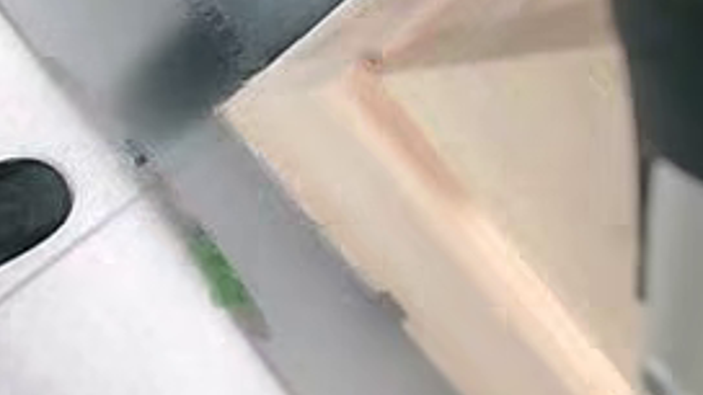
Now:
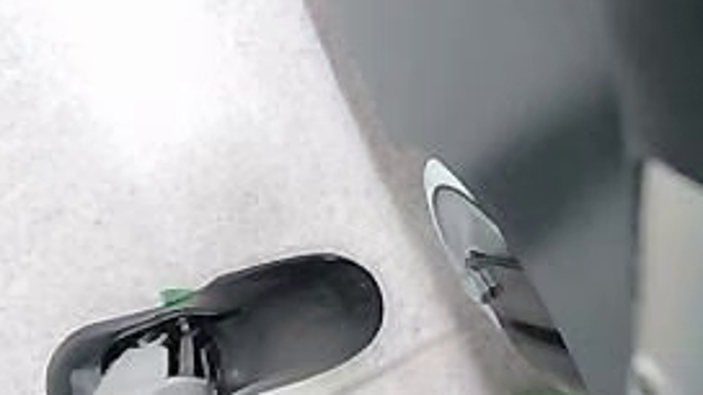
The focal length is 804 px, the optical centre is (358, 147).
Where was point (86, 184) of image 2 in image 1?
out of view
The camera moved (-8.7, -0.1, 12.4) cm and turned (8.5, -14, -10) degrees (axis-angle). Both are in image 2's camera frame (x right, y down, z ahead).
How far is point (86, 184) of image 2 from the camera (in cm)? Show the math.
In image 1: out of view, so can't triangulate
Depth ≈ 48.4 cm
